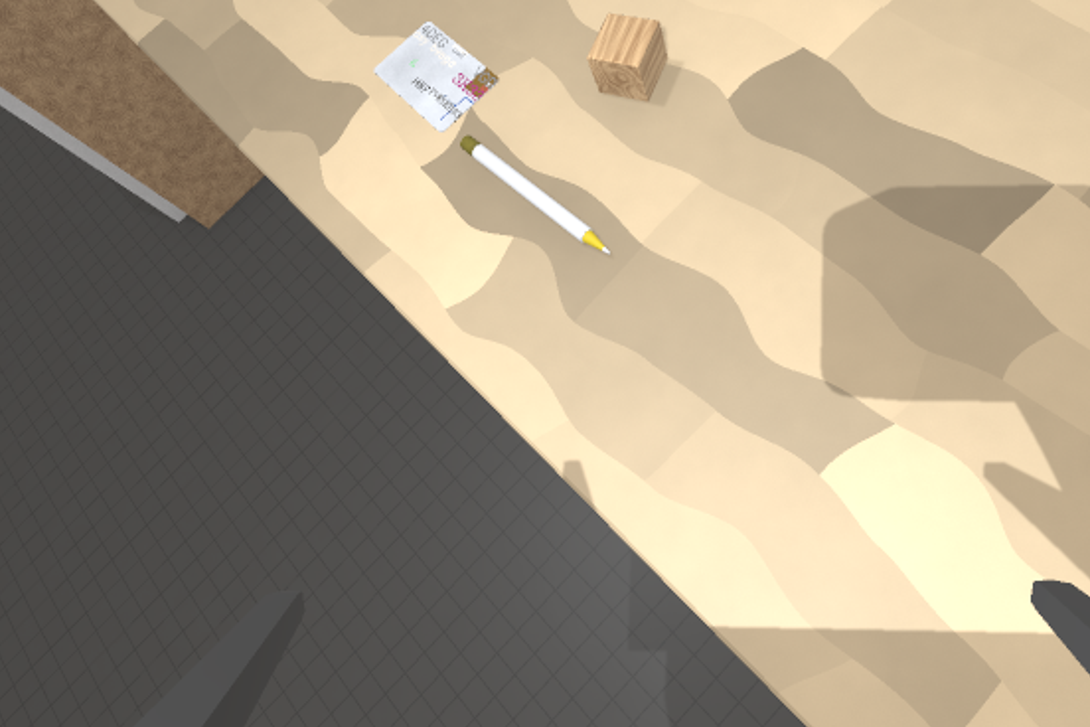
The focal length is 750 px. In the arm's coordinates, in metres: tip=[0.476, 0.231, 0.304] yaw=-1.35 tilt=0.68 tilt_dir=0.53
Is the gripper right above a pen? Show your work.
Pen: pixel (532, 192)
Spot straight below the gripper: (759, 620)
Offset right in the image ≈ -0.112 m
Offset up in the image ≈ 0.244 m
Image right, in the arm's axes = (cos(yaw), sin(yaw)) = (cos(-1.35), sin(-1.35)) = (0.219, -0.976)
Image up, in the arm's axes = (-sin(yaw), cos(yaw)) = (0.976, 0.219)
Move = offset right · image right + offset up · image up = -0.112 · (0.219, -0.976) + 0.244 · (0.976, 0.219) = (0.214, 0.163) m
New position = tip + move = (0.476, 0.231) + (0.214, 0.163) = (0.690, 0.394) m
Length of the move = √(0.214² + 0.163²) = 0.269 m
Lined up (within 0.02 m)? 0.269 ≥ 0.02, so no
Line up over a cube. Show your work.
Cube: pixel (628, 56)
Spot straight below the gripper: (759, 620)
Offset right in the image ≈ -0.046 m
Offset up in the image ≈ 0.311 m
Image right, in the arm's axes = (cos(yaw), sin(yaw)) = (cos(-1.35), sin(-1.35)) = (0.219, -0.976)
Image up, in the arm's axes = (-sin(yaw), cos(yaw)) = (0.976, 0.219)
Move = offset right · image right + offset up · image up = -0.046 · (0.219, -0.976) + 0.311 · (0.976, 0.219) = (0.293, 0.113) m
New position = tip + move = (0.476, 0.231) + (0.293, 0.113) = (0.769, 0.344) m
Length of the move = √(0.293² + 0.113²) = 0.314 m
Lined up before moving (within 0.02 m)? 0.314 ≥ 0.02, so no
